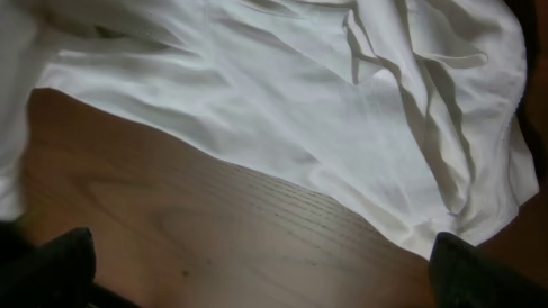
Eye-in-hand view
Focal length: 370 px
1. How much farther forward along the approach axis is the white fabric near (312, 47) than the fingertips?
around 5.3 inches
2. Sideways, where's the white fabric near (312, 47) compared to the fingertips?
1.1 inches to the right
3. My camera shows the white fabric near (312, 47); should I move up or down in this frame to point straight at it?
up
